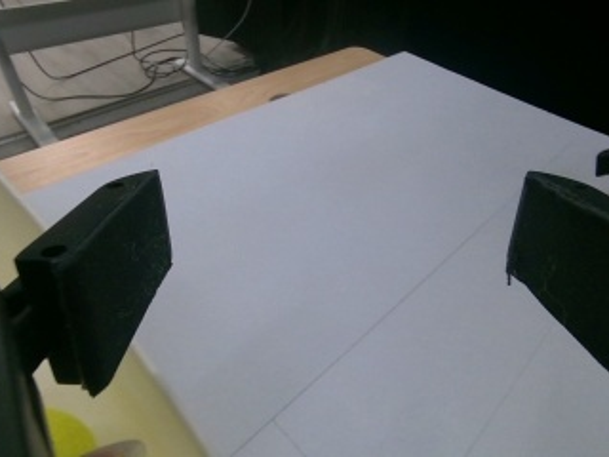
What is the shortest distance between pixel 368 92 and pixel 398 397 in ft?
1.42

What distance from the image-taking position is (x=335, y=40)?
1.62 meters

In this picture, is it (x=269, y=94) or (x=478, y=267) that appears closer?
(x=478, y=267)

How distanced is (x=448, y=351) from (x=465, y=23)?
1.14 m

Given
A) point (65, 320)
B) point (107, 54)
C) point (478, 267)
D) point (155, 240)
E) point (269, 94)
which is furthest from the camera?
point (107, 54)

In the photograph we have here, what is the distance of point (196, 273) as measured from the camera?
0.32m

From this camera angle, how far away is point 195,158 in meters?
0.43

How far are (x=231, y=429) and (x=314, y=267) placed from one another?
136 millimetres

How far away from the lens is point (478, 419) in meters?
0.25

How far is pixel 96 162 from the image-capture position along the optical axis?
44.6cm

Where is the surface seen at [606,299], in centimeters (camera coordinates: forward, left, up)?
(7.2, -5.4, -1.3)

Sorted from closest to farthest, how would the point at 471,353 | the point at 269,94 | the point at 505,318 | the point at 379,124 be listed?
the point at 471,353
the point at 505,318
the point at 379,124
the point at 269,94

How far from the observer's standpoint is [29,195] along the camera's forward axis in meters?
0.38

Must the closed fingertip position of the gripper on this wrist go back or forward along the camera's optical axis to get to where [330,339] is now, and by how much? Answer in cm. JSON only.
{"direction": "forward", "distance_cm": 17.5}

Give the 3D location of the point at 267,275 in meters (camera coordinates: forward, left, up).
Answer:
(0.319, 0.028, -0.036)

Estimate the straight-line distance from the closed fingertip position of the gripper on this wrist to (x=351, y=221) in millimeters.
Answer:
268

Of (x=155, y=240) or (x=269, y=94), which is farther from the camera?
(x=269, y=94)

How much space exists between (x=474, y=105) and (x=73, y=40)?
1674 mm

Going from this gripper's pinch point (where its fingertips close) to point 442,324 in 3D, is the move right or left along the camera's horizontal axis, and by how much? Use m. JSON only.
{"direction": "right", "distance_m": 0.094}

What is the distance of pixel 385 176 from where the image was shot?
1.409 feet

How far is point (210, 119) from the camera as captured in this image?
0.53 metres

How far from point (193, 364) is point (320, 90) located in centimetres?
41.8

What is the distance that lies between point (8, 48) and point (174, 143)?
4.918 ft

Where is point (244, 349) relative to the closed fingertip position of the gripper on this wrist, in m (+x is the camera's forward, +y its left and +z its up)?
(0.164, 0.046, -0.084)

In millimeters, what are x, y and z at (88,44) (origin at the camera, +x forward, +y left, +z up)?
(2276, 1183, 1008)

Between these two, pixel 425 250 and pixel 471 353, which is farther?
pixel 425 250

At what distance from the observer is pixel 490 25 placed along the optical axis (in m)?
1.07
